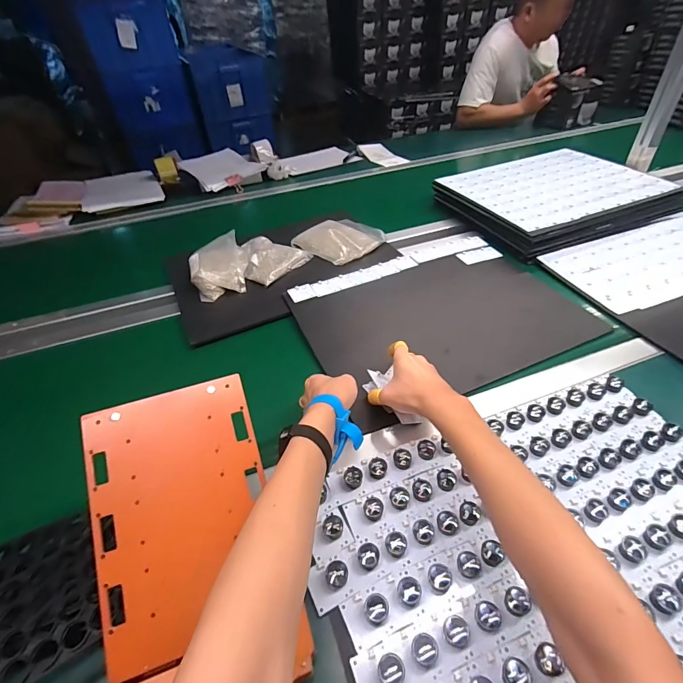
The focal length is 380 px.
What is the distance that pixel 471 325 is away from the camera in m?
0.709

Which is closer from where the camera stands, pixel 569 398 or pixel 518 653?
pixel 518 653

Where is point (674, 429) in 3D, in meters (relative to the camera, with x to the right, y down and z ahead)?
(0.425, 0.112, 0.490)

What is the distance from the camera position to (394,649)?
35.6 centimetres

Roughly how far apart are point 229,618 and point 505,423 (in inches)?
16.55

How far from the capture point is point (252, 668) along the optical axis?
218 mm

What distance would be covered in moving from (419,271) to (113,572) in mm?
693

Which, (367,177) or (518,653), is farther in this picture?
(367,177)

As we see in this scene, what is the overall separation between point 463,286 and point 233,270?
1.545 ft

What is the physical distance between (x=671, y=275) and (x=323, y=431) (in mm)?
797

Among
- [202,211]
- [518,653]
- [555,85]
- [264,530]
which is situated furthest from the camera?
[555,85]

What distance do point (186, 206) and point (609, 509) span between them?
1.228 meters

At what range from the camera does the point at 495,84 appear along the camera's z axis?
1.547 metres

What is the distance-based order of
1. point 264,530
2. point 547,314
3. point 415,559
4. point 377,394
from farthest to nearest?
point 547,314, point 377,394, point 415,559, point 264,530

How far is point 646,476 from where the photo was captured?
0.458 m

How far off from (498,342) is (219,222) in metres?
0.947

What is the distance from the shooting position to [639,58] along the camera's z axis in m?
1.568

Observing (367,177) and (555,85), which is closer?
(367,177)

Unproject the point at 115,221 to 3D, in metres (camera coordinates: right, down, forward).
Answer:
(-0.655, -0.348, 1.115)

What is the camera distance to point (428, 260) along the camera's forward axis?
83.9 centimetres

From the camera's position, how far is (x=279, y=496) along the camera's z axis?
301 millimetres

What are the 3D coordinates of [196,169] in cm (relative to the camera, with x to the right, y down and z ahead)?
(-52.3, -61.8, 138.0)

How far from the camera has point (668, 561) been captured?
0.394 metres
